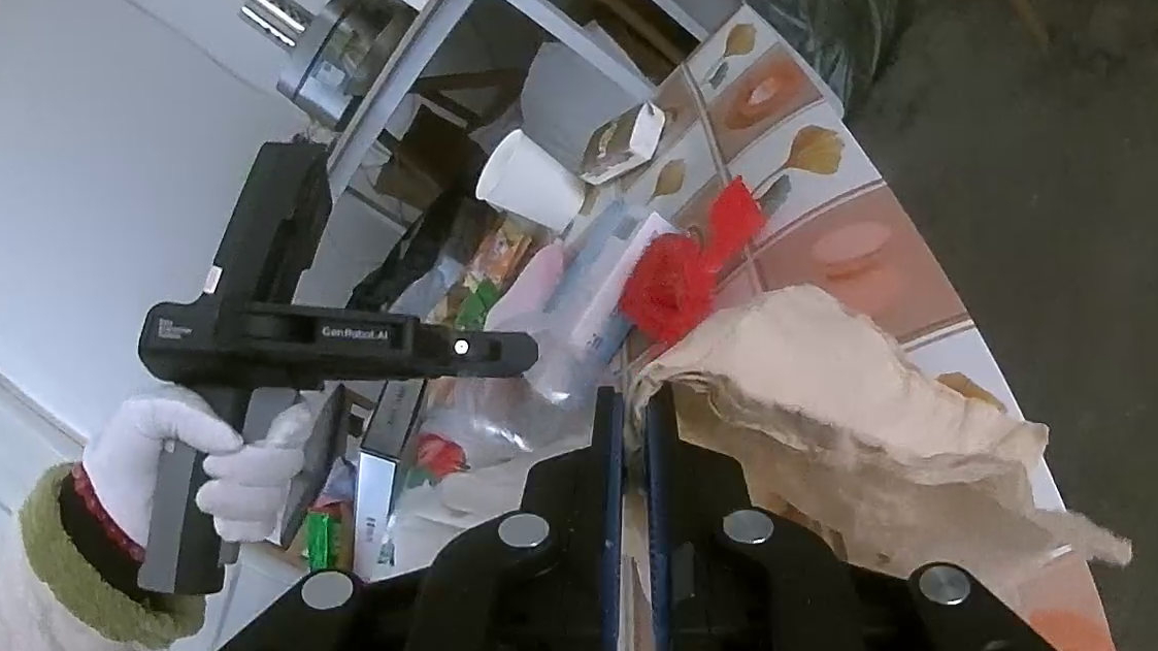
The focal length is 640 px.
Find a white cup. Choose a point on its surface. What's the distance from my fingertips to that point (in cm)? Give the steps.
Where the fingertips would meet: at (631, 424), depth ≈ 12.9 cm
White cup: at (522, 182), depth ≈ 56.2 cm
Forward = object depth - fingertip depth = 56.2 - 12.9 = 43.3 cm
Right of the fingertips ≈ -9.4 cm
Down from the fingertips ≈ -9.7 cm
Straight-line distance = √(forward² + right² + down²) = √(43.3² + (-9.4)² + (-9.7)²) = 45.4 cm
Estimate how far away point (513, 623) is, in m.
0.070
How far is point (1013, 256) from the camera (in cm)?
71.0
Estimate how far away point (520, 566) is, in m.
0.074
